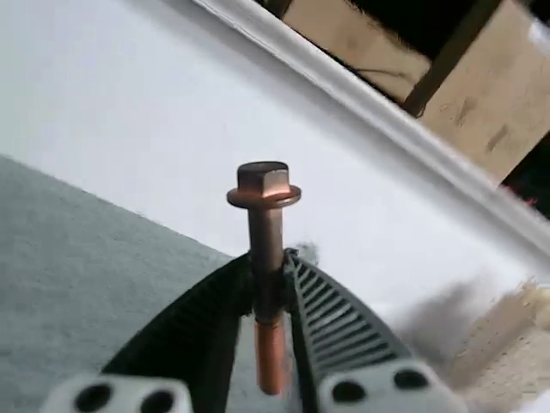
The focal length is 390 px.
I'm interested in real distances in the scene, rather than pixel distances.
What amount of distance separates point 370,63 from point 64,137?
0.380m

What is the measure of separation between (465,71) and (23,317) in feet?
1.775

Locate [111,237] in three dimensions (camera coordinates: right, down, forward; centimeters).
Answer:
(-16.7, 3.0, 39.6)

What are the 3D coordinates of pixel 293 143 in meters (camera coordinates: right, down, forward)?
(0.022, -0.077, 0.463)

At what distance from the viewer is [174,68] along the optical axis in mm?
405

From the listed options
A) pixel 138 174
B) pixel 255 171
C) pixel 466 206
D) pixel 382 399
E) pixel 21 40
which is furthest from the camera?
pixel 466 206

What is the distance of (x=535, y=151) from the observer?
677 mm

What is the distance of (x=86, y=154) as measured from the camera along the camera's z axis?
1.373ft

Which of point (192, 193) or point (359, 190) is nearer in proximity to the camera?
point (192, 193)

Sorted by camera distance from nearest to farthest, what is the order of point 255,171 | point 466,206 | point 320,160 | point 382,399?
point 382,399, point 255,171, point 320,160, point 466,206

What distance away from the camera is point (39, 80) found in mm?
382

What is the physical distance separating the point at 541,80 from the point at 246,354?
0.526 metres

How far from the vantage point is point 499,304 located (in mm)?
583

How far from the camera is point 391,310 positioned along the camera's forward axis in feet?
1.987

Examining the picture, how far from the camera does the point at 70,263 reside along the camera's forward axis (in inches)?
12.94

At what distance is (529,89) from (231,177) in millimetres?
425

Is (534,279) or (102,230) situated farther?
(534,279)

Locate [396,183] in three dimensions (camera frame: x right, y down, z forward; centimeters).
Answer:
(16.2, -3.1, 51.7)

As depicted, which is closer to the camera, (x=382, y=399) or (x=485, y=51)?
(x=382, y=399)

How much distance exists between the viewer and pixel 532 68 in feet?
1.698

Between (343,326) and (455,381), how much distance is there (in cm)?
60.1

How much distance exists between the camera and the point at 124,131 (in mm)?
418

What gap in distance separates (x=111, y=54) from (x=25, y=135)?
122 millimetres
